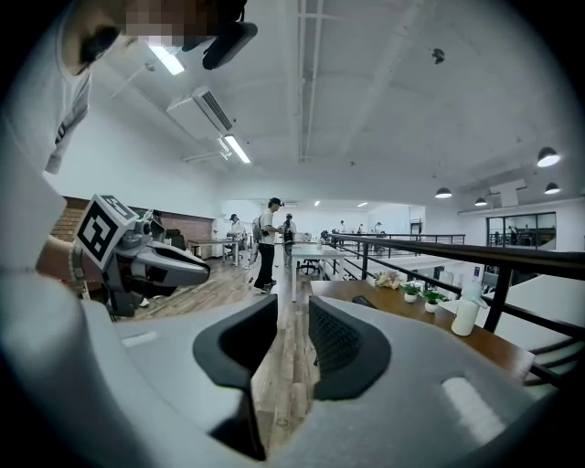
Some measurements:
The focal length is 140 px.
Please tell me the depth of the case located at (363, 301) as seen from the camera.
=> 0.50 m
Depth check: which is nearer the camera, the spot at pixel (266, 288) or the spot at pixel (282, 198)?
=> the spot at pixel (266, 288)
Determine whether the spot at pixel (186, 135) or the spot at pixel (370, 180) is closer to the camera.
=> the spot at pixel (186, 135)
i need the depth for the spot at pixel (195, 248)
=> 2.76 m
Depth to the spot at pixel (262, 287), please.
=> 2.30 m
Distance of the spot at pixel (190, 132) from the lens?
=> 1.76 m
